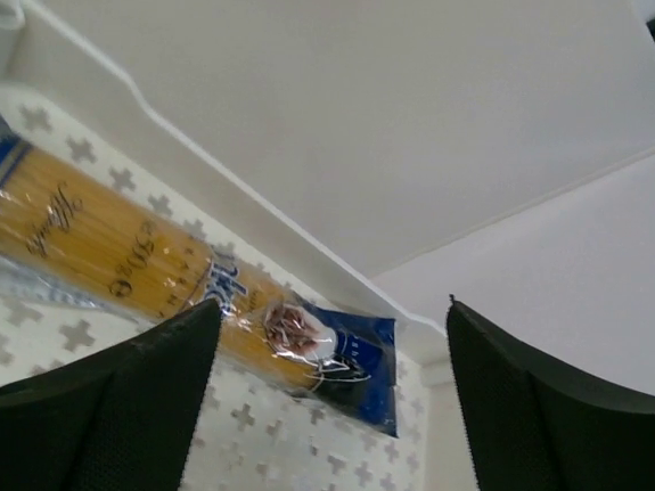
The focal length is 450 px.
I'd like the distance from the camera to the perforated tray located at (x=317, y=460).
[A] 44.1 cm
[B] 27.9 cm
B
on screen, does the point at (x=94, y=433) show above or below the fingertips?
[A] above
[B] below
B
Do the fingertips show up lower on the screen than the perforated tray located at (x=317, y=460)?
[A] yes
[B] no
B
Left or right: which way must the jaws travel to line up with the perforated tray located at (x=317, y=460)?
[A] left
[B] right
A
